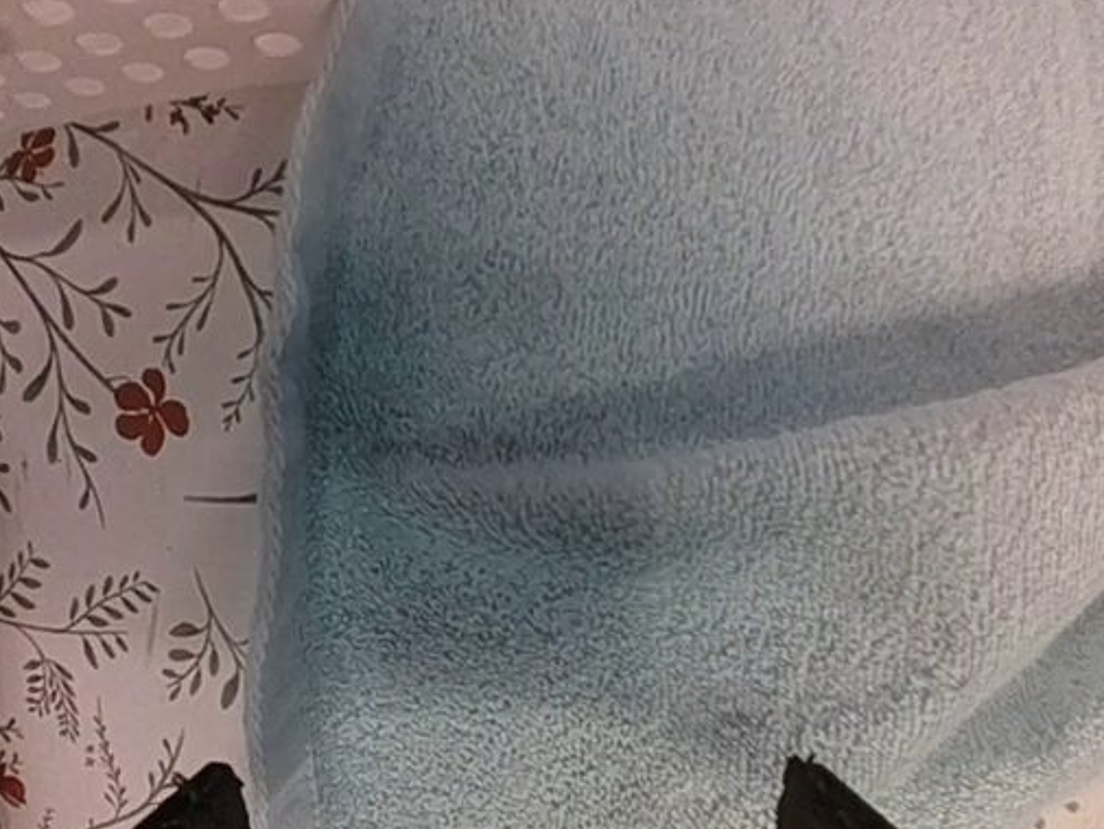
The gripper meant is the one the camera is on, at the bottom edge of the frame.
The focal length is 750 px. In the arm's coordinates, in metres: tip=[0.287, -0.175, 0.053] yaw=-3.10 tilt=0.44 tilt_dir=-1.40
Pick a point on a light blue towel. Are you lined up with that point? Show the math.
Light blue towel: at (746, 381)
Spot straight below the gripper: (527, 688)
Offset right in the image ≈ 0.043 m
Offset up in the image ≈ 0.061 m
Image right, in the arm's axes = (cos(yaw), sin(yaw)) = (cos(-3.10), sin(-3.10)) = (-0.999, -0.042)
Image up, in the arm's axes = (-sin(yaw), cos(yaw)) = (0.042, -0.999)
Move = offset right × image right + offset up × image up = 0.043 × (-0.999, -0.042) + 0.061 × (0.042, -0.999) = (-0.040, -0.063) m
New position = tip + move = (0.287, -0.175) + (-0.040, -0.063) = (0.247, -0.238) m
Length of the move = √((-0.040)² + (-0.063)²) = 0.075 m
Lined up (within 0.02 m)? 0.075 ≥ 0.02, so no
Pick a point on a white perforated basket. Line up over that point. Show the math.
White perforated basket: at (31, 20)
Spot straight below the gripper: (527, 688)
Offset right in the image ≈ -0.080 m
Offset up in the image ≈ 0.121 m
Image right, in the arm's axes = (cos(yaw), sin(yaw)) = (cos(-3.10), sin(-3.10)) = (-0.999, -0.042)
Image up, in the arm's axes = (-sin(yaw), cos(yaw)) = (0.042, -0.999)
Move = offset right × image right + offset up × image up = -0.080 × (-0.999, -0.042) + 0.121 × (0.042, -0.999) = (0.085, -0.118) m
New position = tip + move = (0.287, -0.175) + (0.085, -0.118) = (0.372, -0.293) m
Length of the move = √(0.085² + (-0.118)²) = 0.145 m
Already lined up (within 0.02 m)? 0.145 ≥ 0.02, so no
